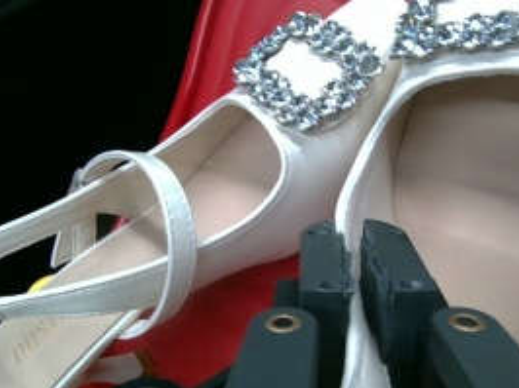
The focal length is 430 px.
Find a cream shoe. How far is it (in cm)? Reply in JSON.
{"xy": [244, 174], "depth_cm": 18.1}
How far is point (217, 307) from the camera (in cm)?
20.6
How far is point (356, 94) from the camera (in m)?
0.14
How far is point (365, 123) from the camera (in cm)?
14.0
